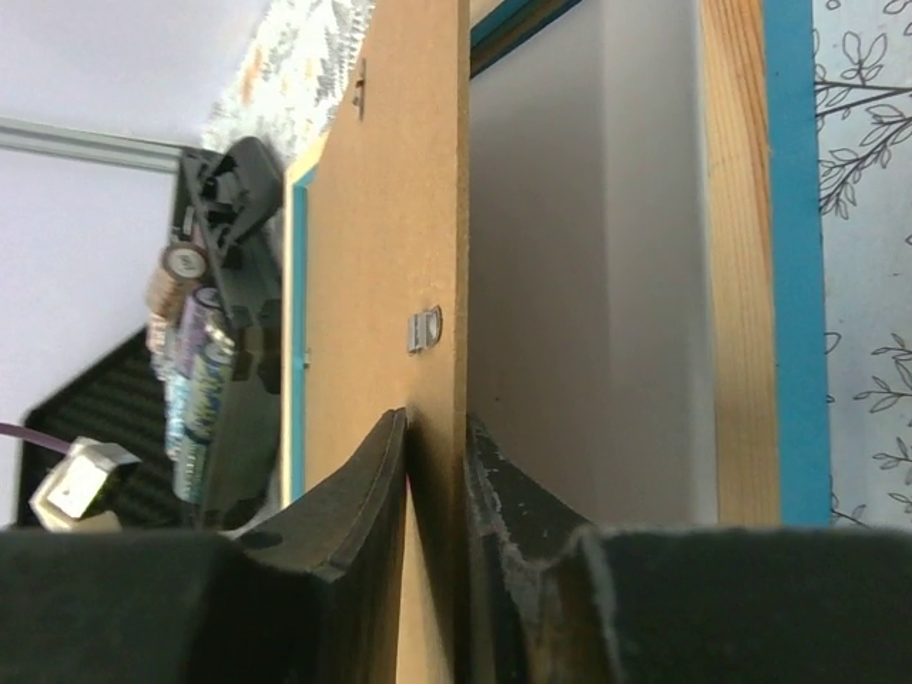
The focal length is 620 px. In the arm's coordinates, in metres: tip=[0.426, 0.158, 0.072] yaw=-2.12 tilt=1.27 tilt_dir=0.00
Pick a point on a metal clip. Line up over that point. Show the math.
Metal clip: at (426, 321)
Where the gripper would land: (629, 418)
Error right in the picture ~ 0.017 m, after correcting for the viewing angle (in raw pixels, the point is left of the landing spot)
Error up in the picture ~ 0.022 m
Picture right, in the arm's axes = (cos(yaw), sin(yaw)) = (cos(-2.12), sin(-2.12)) = (-0.522, -0.853)
Picture up, in the arm's axes = (-sin(yaw), cos(yaw)) = (0.853, -0.522)
Move = error right * picture right + error up * picture up = 0.017 * (-0.522, -0.853) + 0.022 * (0.853, -0.522) = (0.010, -0.026) m
Target = tip + move = (0.426, 0.158) + (0.010, -0.026) = (0.436, 0.132) m
Length of the move = sqrt(0.010**2 + (-0.026)**2) = 0.028 m
Lined up before moving (within 0.02 m)? 0.028 >= 0.02, so no
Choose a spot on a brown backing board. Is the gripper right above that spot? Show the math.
Brown backing board: at (389, 188)
Where the gripper would land: (629, 418)
Error right in the picture ~ -0.021 m
Error up in the picture ~ 0.065 m
Picture right, in the arm's axes = (cos(yaw), sin(yaw)) = (cos(-2.12), sin(-2.12)) = (-0.522, -0.853)
Picture up, in the arm's axes = (-sin(yaw), cos(yaw)) = (0.853, -0.522)
Move = error right * picture right + error up * picture up = -0.021 * (-0.522, -0.853) + 0.065 * (0.853, -0.522) = (0.066, -0.016) m
Target = tip + move = (0.426, 0.158) + (0.066, -0.016) = (0.492, 0.142) m
Length of the move = sqrt(0.066**2 + (-0.016)**2) = 0.068 m
Lined up (within 0.02 m)? 0.068 >= 0.02, so no
